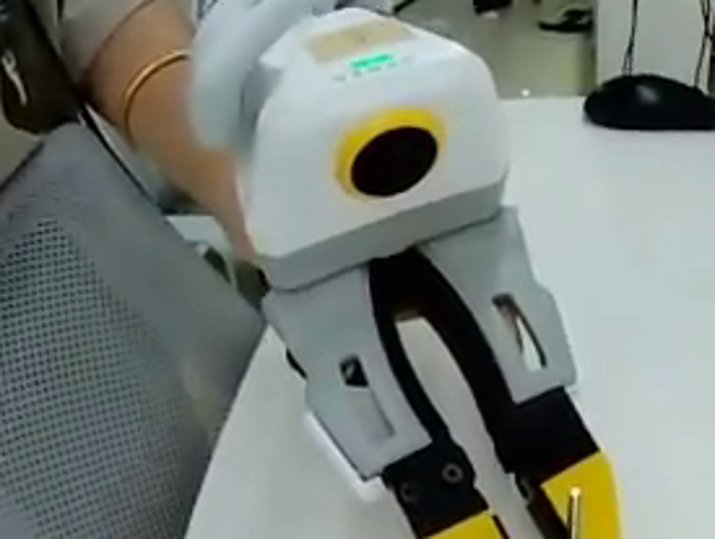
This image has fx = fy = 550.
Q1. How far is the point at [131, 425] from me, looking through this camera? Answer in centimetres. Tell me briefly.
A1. Close to 25.6 centimeters.

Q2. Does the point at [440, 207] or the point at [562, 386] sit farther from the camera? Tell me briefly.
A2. Farther: the point at [562, 386]

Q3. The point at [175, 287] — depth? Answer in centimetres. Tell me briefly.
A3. It's 28.7 centimeters away.

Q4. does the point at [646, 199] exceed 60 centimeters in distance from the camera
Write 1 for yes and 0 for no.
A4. 0

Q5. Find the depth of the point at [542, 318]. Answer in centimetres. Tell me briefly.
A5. It's 15.1 centimeters away.

